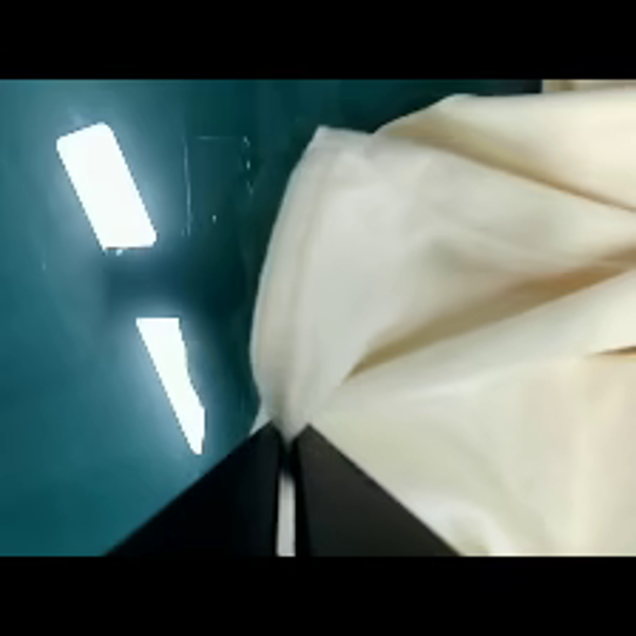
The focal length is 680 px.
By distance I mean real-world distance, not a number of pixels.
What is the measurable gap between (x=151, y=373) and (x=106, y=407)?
0.065ft

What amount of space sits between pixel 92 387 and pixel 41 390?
0.055ft

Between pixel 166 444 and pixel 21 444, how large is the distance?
0.048 metres

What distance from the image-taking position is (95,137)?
19.9 centimetres

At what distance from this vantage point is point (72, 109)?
0.641 feet

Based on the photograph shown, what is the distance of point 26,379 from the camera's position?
0.731 ft

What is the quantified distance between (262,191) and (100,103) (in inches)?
2.07

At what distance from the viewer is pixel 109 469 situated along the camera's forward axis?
0.235 meters

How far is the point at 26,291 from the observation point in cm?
21.5

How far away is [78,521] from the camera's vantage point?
24.1 cm

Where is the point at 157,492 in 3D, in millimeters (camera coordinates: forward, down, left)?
(239, 57, 49)

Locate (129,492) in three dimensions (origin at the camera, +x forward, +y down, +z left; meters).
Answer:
(0.238, 0.057, 0.058)

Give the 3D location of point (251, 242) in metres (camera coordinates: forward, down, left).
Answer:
(0.212, -0.027, 0.014)

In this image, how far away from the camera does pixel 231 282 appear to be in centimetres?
21.7

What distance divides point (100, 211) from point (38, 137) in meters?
0.027

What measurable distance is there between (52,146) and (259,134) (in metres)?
0.061

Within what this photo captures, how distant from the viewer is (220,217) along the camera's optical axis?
0.210 metres

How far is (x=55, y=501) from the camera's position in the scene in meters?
0.238
